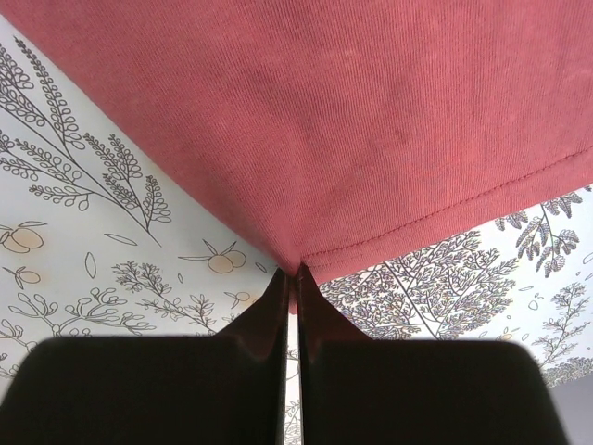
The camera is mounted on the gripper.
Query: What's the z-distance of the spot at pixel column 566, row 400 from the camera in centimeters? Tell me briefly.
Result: Roughly 30.2 cm.
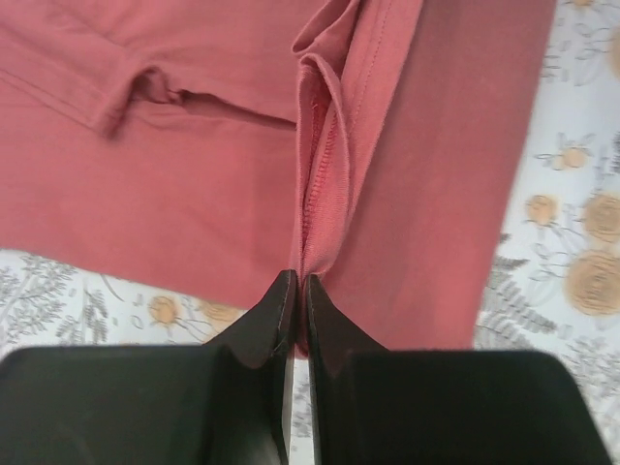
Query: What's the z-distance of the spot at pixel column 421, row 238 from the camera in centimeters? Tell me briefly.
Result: Roughly 22.5 cm.
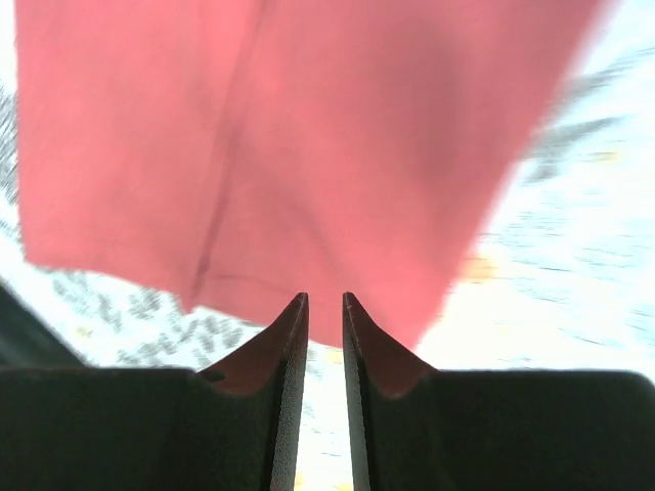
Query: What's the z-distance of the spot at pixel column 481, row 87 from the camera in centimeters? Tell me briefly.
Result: Roughly 17.8 cm.
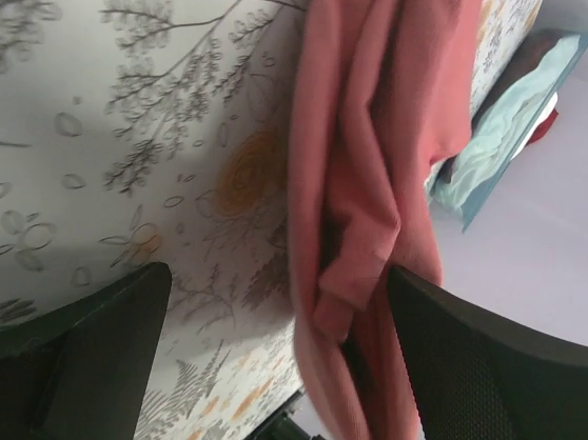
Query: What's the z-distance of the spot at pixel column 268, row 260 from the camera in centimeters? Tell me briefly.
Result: Roughly 24.0 cm.
